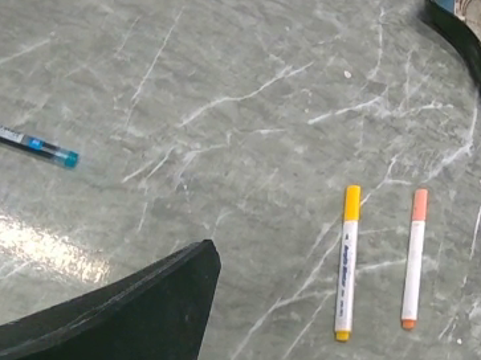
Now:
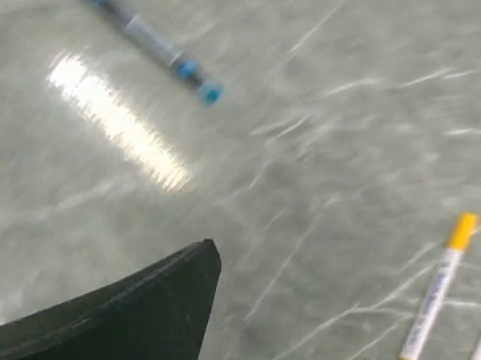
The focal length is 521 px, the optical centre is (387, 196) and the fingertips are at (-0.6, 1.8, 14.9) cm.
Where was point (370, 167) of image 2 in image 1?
[247, 175]
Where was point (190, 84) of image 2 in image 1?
[45, 156]
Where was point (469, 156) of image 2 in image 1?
[337, 136]
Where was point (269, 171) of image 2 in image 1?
[152, 209]
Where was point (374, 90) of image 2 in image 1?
[227, 107]
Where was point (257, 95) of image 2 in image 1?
[117, 145]
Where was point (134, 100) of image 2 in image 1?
out of view
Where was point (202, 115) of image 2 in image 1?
[68, 180]
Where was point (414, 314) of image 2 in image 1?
[335, 289]
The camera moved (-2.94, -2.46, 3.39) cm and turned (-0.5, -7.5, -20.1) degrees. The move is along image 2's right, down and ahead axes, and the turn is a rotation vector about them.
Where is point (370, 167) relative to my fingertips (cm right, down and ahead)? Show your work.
Match in image 1: (247, 175)
Lens distortion: small
Corrected for the turn = (247, 175) rotated by (0.5, 7.5, 20.1) degrees = (333, 137)
Parallax in x = 333 - 370 = -37 px
Pixels from centre = 333 - 387 = -54 px
Depth = (focal length × move right - pixels from centre × move ahead) / parallax = (521 × (-2.94) - (-54) × 3.39) / (-37) = (-1531.74 - (-183.06)) / (-37) = -1348.68 / (-37) = 36.5 cm
Right of the camera = (x - centre x) × depth / focal length = (370 - 387) × 36.5 / 521 = -1.2 cm
Down from the camera = (y - centre y) × depth / focal length = (167 - 196) × 36.5 / 521 = -2.0 cm
Offset = (right, down, depth) - fingertips = (-1.2, -2.0, 36.5) - (-0.6, 1.8, 14.9) = (-0.6, -3.8, 21.6) cm
Between the fingers? no
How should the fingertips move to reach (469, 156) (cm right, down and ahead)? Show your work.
Match in image 1: (337, 136)
Lens distortion: small
Corrected for the turn = (337, 136) rotated by (0.5, 7.5, 20.1) degrees = (428, 130)
Parallax in x = 428 - 469 = -41 px
Pixels from centre = 428 - 387 = 41 px
Depth = (focal length × move right - pixels from centre × move ahead) / parallax = (521 × (-2.94) - 41 × 3.39) / (-41) = (-1531.74 - 138.99) / (-41) = -1670.73 / (-41) = 40.7 cm
Right of the camera = (x - centre x) × depth / focal length = (469 - 387) × 40.7 / 521 = 6.4 cm
Down from the camera = (y - centre y) × depth / focal length = (156 - 196) × 40.7 / 521 = -3.1 cm
Offset = (right, down, depth) - fingertips = (6.4, -3.1, 40.7) - (-0.6, 1.8, 14.9) = (7.0, -4.9, 25.8) cm
Between the fingers? no
